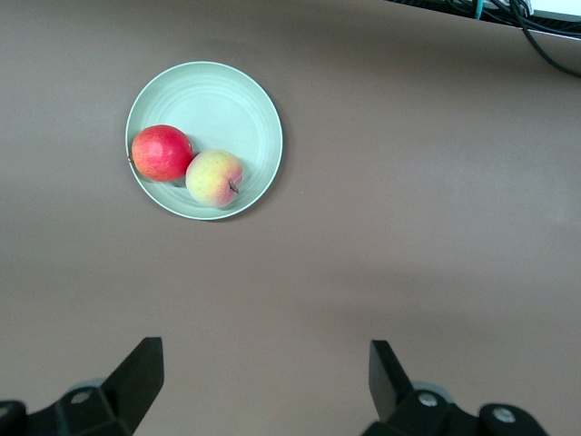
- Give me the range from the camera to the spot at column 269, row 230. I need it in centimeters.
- Roughly 54.3 centimeters.
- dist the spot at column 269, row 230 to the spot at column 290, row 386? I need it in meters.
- It's about 0.254 meters.
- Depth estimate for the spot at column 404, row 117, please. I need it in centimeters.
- About 53.7 centimeters.
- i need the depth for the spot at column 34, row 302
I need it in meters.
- I'd say 0.542 meters.
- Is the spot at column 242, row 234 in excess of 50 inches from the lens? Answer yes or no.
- no
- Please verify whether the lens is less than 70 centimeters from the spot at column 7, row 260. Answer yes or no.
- yes
